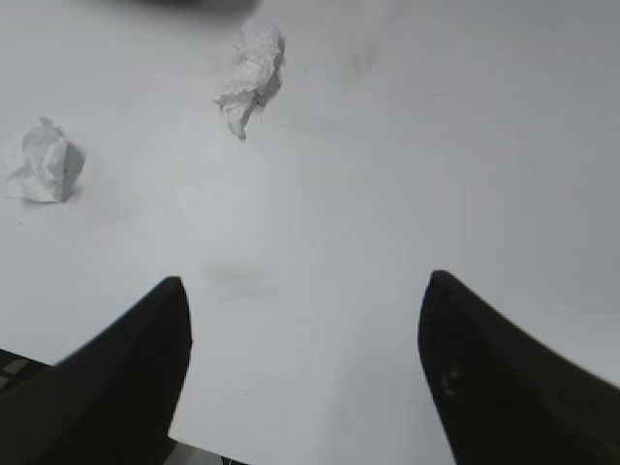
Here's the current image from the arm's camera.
What's the camera depth reading for point [411, 41] (centimetres)? Round it. Don't use digits. -> Forty-three centimetres
Measure point [412, 322] to point [528, 224], straight line. [centimetres] Round it. Don't use digits. -> Thirteen centimetres
Depth to point [599, 138], please. [centimetres] Round it. Don't use digits. -> Forty-two centimetres
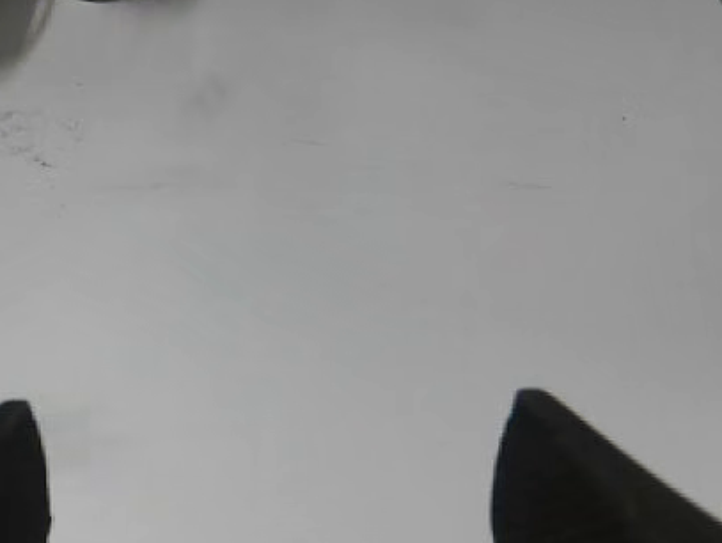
What's the camera depth reading for point [339, 483] (centimetres)? Round it. Don't use digits. -> Thirty-four centimetres
Measure point [628, 272] to point [660, 78], straight line. [centimetres] Round it. Don't use digits. -> Sixteen centimetres
Depth to point [628, 272], please. [centimetres] Round it. Don't use digits. -> Forty-three centimetres
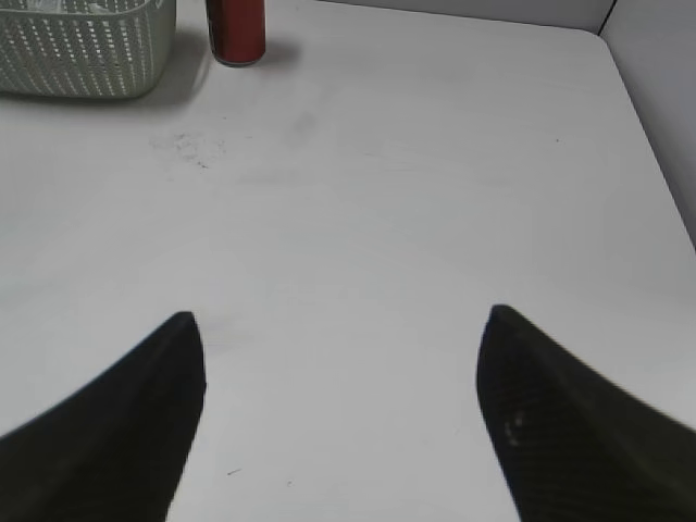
What's the camera depth reading for point [605, 66] (centimetres)? Round it. Don't use digits. -> Fifty-seven centimetres
Measure point [247, 346] to point [408, 109], straight line. [centimetres] Round it. Don't use digits. -> Twenty-eight centimetres
Depth to point [425, 274], please. [centimetres] Round it. Don't use digits. -> Thirty-nine centimetres
